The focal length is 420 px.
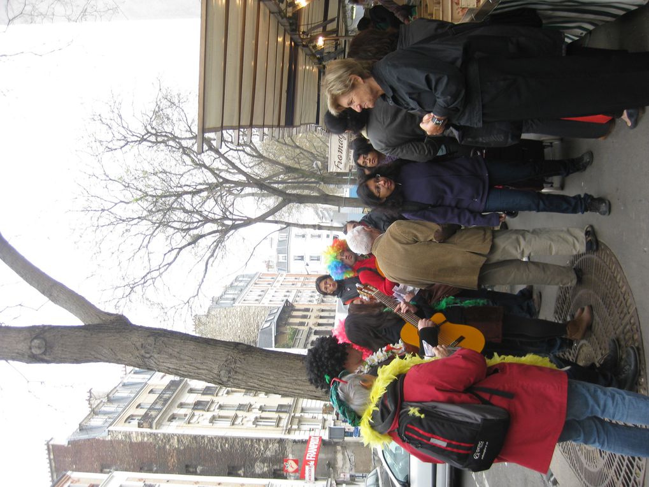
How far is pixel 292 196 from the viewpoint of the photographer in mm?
12852

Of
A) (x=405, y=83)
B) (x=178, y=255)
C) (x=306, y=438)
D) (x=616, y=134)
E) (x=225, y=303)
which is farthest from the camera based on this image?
(x=225, y=303)

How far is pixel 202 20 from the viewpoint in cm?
426

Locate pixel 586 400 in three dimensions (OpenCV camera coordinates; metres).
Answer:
(1.75, 1.05, 2.84)

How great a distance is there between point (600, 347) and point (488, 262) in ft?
4.11

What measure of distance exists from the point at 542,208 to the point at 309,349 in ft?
8.98

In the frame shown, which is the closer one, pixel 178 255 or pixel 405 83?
pixel 405 83

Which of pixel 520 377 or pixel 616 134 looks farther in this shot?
pixel 616 134

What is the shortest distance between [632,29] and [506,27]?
1311 millimetres

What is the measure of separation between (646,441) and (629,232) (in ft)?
5.40

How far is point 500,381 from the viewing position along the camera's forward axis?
2.80m

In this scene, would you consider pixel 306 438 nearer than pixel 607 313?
No

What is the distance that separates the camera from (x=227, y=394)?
2985 centimetres

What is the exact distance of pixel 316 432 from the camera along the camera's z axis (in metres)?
26.1

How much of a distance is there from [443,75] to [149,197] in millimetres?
10916

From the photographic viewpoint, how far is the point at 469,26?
125 inches

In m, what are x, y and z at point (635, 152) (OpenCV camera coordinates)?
(2.54, -0.75, 3.47)

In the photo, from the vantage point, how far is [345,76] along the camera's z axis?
310 centimetres

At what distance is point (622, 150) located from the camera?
12.0ft

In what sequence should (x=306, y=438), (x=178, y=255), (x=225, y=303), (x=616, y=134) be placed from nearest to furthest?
(x=616, y=134), (x=178, y=255), (x=306, y=438), (x=225, y=303)

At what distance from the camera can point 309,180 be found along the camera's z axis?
51.0ft

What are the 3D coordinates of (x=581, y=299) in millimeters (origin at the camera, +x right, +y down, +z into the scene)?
(2638, 579, 4361)

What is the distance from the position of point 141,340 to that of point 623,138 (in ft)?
15.9
